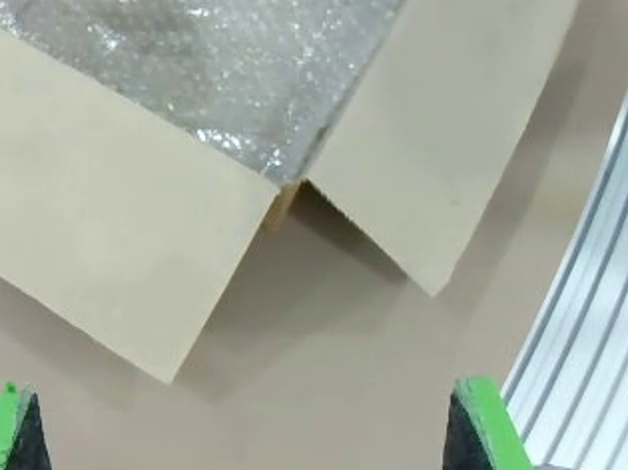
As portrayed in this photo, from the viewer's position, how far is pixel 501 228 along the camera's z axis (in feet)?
1.516

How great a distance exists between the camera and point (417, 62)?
0.368m

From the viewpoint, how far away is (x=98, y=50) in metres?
0.436

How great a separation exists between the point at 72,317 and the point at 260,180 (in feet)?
0.447

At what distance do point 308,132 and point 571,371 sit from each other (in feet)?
1.139

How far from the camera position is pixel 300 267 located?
0.439 meters

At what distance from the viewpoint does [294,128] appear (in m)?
0.436

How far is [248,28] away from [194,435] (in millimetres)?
256

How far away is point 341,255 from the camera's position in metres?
0.444

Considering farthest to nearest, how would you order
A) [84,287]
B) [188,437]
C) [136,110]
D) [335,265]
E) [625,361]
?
[625,361] → [335,265] → [188,437] → [84,287] → [136,110]

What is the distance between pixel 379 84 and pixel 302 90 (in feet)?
0.334

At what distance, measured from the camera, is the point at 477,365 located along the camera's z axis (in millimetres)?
442

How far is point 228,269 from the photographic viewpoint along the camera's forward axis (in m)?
0.356

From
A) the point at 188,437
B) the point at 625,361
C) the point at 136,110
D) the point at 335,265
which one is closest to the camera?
the point at 136,110

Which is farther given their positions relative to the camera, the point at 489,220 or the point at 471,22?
the point at 489,220

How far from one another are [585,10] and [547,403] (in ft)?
1.071

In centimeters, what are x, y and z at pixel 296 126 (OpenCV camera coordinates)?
(-1.0, -6.6, 43.7)

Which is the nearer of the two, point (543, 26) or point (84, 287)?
point (84, 287)

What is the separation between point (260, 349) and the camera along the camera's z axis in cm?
42.7

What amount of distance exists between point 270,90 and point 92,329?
182mm

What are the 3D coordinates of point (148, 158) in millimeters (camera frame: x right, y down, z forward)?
(-80, -37, 345)

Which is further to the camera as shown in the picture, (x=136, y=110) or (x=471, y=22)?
(x=471, y=22)

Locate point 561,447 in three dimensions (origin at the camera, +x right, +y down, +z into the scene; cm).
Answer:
(22.0, 18.5, 59.3)
